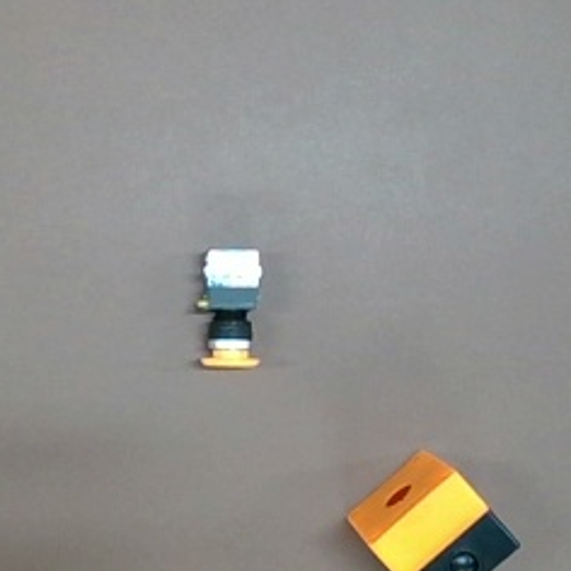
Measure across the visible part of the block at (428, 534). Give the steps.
Physical size ≈ 7.1 cm
Opposite edges: (388, 570), (475, 493)
Size in the image = √((475 - 388)² + (570 - 493)²) = 116 px
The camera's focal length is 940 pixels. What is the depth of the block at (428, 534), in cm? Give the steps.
Distance from the camera = focal length × physical size / size in the image = 940 × 7.1 / 116 = 57.5 cm
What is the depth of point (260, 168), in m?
0.625
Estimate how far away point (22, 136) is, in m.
0.619
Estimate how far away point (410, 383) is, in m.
0.643
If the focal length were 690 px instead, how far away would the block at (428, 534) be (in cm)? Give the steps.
Distance from the camera = focal length × physical size / size in the image = 690 × 7.1 / 116 = 42.2 cm
